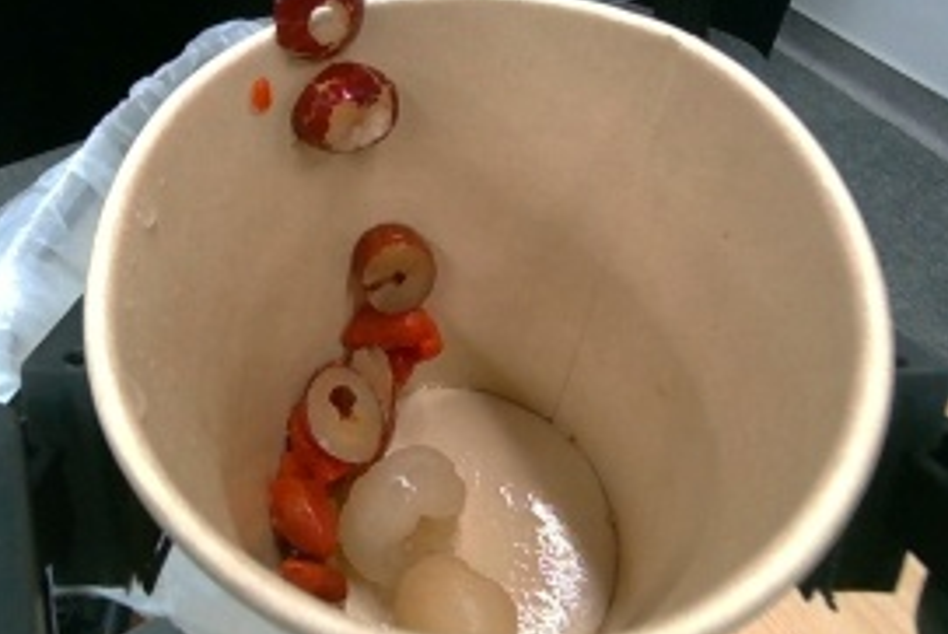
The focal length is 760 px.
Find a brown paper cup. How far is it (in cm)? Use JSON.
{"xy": [659, 302], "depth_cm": 11.1}
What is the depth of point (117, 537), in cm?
7.7
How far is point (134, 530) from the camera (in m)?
0.077
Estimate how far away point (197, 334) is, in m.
0.093
